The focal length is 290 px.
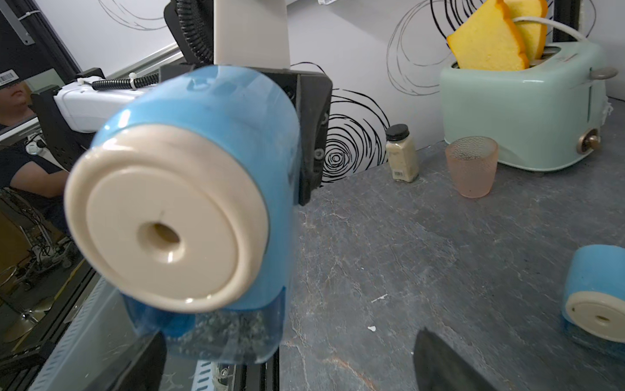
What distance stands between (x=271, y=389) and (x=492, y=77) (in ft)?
1.787

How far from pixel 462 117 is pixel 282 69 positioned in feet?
1.633

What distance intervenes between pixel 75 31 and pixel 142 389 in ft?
2.441

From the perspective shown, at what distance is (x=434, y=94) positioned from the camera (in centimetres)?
70.8

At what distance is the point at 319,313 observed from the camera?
44.9cm

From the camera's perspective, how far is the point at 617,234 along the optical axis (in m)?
0.397

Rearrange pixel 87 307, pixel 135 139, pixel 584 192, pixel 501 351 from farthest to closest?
1. pixel 87 307
2. pixel 584 192
3. pixel 501 351
4. pixel 135 139

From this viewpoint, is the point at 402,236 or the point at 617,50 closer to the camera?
the point at 402,236

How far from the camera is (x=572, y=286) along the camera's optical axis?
29.6 cm

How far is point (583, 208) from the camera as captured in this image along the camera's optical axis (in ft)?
1.445

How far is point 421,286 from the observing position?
16.88 inches

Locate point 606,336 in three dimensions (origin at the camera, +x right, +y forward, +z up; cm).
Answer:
(26.3, 28.9, -11.7)

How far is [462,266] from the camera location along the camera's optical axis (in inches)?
16.99

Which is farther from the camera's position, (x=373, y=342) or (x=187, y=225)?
(x=373, y=342)

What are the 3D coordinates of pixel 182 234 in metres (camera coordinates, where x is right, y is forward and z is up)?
(-0.030, 0.064, -0.008)

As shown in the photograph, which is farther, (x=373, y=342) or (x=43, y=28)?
(x=43, y=28)

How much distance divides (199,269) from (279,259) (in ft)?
0.075

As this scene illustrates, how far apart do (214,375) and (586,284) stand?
0.442 meters

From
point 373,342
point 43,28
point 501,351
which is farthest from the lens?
point 43,28

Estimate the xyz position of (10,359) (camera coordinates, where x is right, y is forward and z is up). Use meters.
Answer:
(-0.631, 0.568, -0.319)

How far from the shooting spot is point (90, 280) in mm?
748

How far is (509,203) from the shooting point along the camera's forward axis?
0.489 meters

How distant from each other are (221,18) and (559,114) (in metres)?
0.495
